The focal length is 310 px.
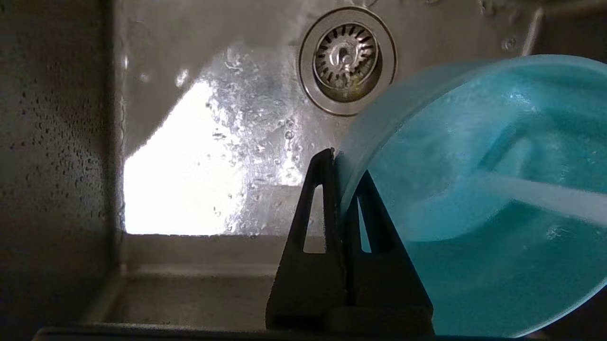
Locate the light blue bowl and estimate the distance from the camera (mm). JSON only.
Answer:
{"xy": [479, 199], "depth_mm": 173}

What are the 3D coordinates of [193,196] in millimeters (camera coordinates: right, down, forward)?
(-121, 23, 336)

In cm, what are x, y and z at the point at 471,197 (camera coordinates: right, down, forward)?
(9.5, 1.3, 17.3)

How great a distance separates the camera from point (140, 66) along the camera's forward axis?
0.298m

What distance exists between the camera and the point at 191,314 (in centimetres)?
32.6

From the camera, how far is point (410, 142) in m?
0.158

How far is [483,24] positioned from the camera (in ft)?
1.163

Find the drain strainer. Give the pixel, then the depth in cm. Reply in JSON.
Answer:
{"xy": [347, 58], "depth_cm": 34.0}

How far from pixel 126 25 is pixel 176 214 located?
0.197m

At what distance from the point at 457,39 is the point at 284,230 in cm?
30.4

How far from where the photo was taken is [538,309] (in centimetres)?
14.5

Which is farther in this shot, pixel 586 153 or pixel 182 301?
pixel 182 301

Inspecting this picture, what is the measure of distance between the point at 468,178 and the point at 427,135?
0.038 meters

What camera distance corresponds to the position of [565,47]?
343mm

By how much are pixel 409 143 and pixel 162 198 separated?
27.1cm

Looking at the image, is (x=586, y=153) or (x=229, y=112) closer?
(x=586, y=153)

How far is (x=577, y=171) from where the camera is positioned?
0.142 m

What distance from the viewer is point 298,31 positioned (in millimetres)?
319
